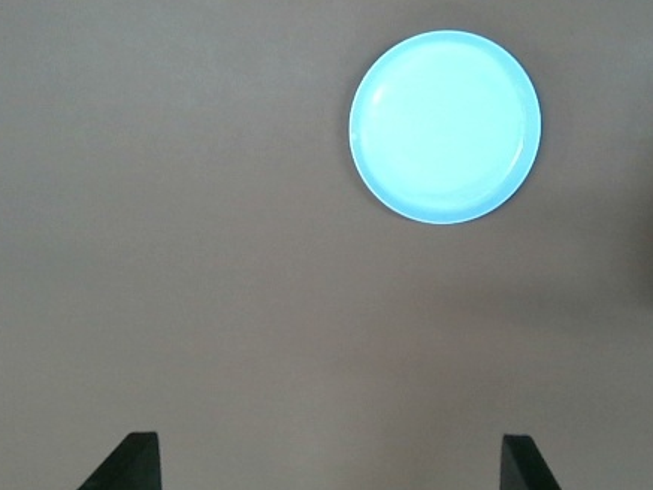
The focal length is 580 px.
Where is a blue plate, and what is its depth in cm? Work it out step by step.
Location: (446, 111)
Opposite edges: (445, 32), (445, 223)
Span in the image = 223 − 32 = 191 px
Real span ≈ 18.5 cm
Depth = focal length × real span ÷ span in the image = 580 × 18.5 ÷ 191 = 56.2 cm
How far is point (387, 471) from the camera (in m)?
0.670
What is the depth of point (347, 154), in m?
0.596
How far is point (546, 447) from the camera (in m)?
0.649
